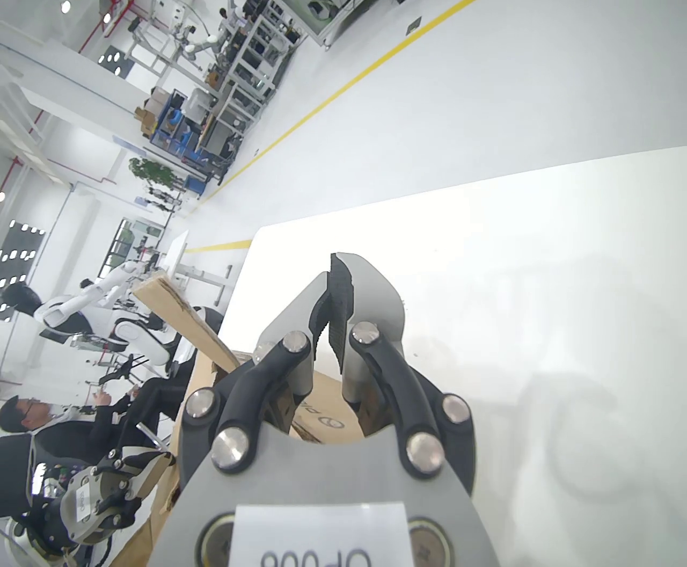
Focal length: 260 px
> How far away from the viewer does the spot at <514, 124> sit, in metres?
0.908 m.
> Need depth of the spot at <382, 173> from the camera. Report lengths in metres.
1.427 m.
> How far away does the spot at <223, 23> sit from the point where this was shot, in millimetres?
3965 mm.
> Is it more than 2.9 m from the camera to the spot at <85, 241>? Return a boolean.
True
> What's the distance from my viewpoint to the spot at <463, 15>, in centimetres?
129.7 cm.
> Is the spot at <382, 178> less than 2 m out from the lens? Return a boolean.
True
